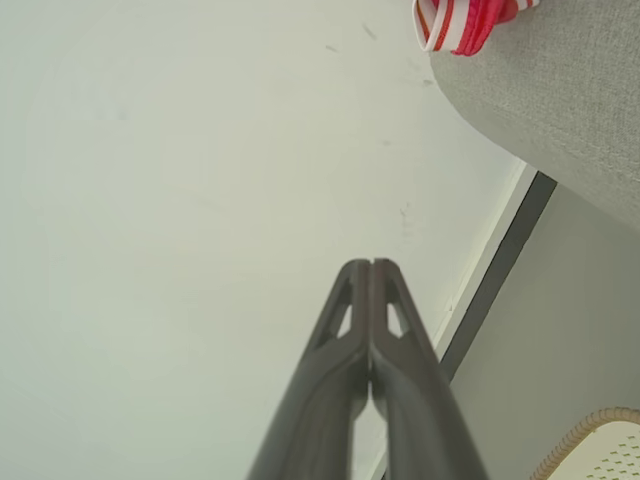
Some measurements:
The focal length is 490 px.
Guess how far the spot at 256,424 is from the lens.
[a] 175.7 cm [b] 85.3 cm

[b]

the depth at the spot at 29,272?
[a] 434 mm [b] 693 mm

[b]

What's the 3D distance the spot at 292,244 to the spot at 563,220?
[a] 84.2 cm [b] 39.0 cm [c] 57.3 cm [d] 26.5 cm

[b]

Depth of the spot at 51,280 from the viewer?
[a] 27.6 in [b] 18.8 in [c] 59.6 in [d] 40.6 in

[a]

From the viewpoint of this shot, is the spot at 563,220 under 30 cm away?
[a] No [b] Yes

[a]

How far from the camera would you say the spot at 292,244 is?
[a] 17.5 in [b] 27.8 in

[b]

